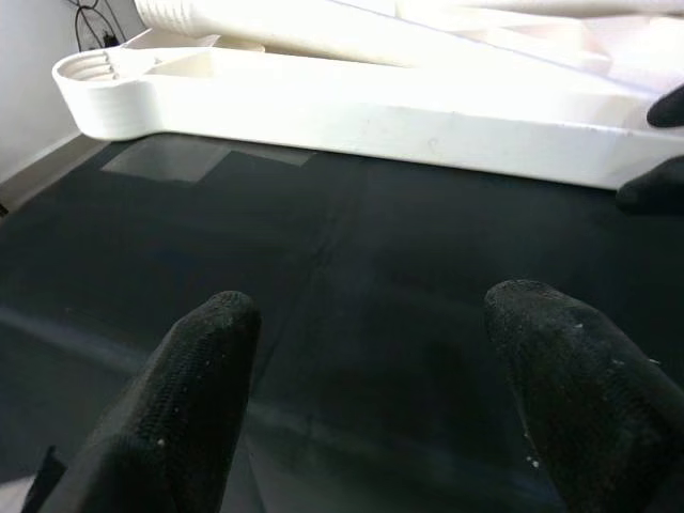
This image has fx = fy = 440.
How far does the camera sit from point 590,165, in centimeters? 27.0 cm.
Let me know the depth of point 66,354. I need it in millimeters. 190 mm.
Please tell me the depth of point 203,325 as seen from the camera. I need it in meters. 0.078 m.
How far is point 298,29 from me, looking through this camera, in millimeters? 311 mm.
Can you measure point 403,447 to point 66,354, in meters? 0.149 m.
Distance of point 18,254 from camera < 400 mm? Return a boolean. True
